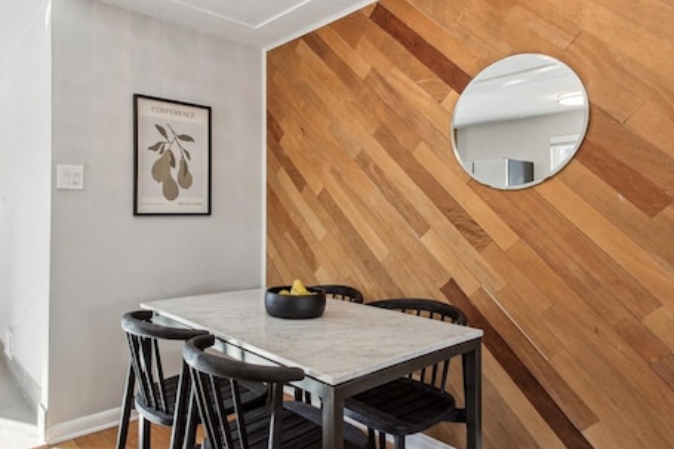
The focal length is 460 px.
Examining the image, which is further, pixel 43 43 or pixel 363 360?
pixel 43 43

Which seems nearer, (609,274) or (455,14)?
(609,274)

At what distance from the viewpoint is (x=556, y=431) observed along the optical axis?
1.95 metres

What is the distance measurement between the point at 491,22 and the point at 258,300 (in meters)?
1.69

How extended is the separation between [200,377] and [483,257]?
4.42 ft

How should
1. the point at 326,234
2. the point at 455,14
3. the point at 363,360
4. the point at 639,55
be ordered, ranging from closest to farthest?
the point at 363,360 < the point at 639,55 < the point at 455,14 < the point at 326,234

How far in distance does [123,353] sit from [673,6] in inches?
118

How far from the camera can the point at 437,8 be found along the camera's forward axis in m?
2.26

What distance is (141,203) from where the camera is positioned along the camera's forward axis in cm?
266

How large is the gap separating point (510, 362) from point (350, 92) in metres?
1.64

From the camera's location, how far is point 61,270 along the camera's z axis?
235 centimetres

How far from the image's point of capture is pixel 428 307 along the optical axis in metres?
2.16

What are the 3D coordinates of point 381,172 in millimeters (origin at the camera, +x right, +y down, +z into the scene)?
(235, -286, 2526)

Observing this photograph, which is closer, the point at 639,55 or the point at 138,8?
the point at 639,55

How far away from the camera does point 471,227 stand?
7.12ft

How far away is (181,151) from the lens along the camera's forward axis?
112 inches

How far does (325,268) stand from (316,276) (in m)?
0.10

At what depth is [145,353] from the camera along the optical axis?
1.72 m

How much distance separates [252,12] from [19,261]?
2.22 meters

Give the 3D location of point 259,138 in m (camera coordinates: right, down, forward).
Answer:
(-0.57, -0.63, 3.29)

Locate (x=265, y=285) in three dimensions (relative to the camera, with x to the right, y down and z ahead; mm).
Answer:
(-532, 443, 3345)

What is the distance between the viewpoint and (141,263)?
2673mm

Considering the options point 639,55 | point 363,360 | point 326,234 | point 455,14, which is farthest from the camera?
point 326,234
